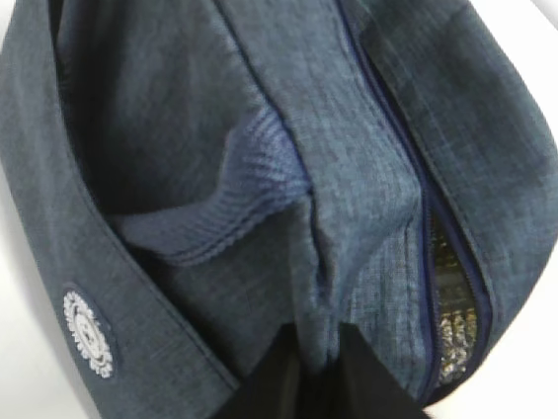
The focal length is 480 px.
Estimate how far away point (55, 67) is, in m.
0.156
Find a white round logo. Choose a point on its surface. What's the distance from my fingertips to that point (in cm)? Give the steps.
Where the fingertips would meet: pixel (318, 363), depth ≈ 12.0 cm
White round logo: pixel (83, 324), depth ≈ 16.8 cm
Ahead = object depth − fingertip depth = 16.8 − 12.0 = 4.8 cm
Right of the fingertips ≈ -8.0 cm
Down from the fingertips ≈ 0.1 cm
Distance = √(ahead² + right² + down²) = √(4.8² + (-8.0)² + 0.1²) = 9.3 cm
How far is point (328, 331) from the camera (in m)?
0.095
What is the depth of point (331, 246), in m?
0.094
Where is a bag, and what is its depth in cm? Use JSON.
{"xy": [236, 169], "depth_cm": 9.7}
